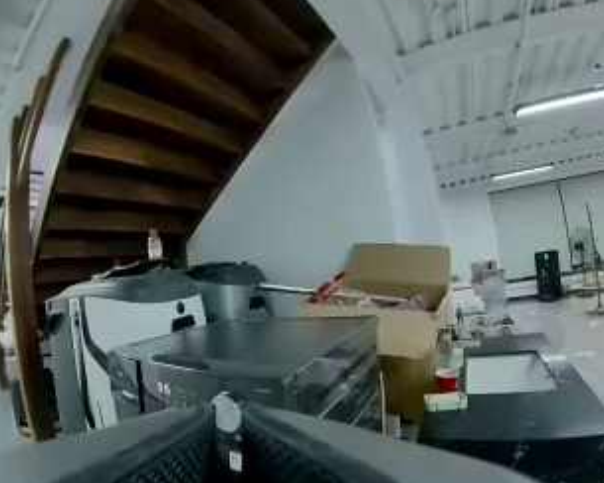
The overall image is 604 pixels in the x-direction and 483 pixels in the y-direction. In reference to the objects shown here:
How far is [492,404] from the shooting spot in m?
0.746

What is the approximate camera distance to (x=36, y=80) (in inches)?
47.00

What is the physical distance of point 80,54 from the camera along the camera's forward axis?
115.7 centimetres

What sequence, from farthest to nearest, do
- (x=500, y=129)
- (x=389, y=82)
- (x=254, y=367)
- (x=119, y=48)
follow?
(x=500, y=129)
(x=389, y=82)
(x=119, y=48)
(x=254, y=367)

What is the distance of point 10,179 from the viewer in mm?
1328

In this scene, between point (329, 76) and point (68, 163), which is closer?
point (68, 163)

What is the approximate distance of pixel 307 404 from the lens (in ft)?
1.495

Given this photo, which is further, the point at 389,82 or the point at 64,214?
the point at 389,82

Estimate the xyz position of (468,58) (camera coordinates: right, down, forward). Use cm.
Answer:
(132.5, -138.9, 207.0)

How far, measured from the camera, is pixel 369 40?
68.22 inches

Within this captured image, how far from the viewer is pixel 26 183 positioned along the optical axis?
1405 mm

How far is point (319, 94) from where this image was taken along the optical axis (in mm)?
1909

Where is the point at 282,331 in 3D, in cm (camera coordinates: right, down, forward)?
(-5.0, 25.0, 81.1)

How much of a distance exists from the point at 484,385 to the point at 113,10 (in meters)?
2.013

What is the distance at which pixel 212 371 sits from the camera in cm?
47.3

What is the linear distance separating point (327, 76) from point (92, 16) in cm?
142.5

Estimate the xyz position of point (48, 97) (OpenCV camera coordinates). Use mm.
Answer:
(-1379, -857, 1225)

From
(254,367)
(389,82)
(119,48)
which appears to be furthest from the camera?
(389,82)

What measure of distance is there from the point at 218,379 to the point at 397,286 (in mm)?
1278

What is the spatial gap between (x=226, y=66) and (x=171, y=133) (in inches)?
20.15

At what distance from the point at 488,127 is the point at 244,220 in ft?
10.912

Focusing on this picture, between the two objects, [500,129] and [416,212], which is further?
[500,129]

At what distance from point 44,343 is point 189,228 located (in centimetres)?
142.9
